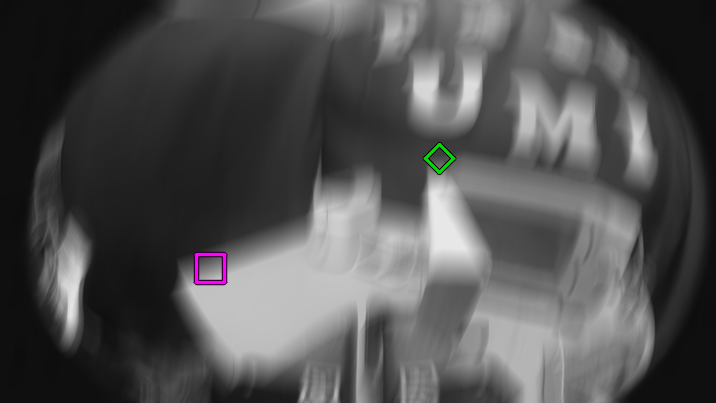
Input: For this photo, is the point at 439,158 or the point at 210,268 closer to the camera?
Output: the point at 210,268
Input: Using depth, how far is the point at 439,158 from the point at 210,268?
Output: 34.8 inches
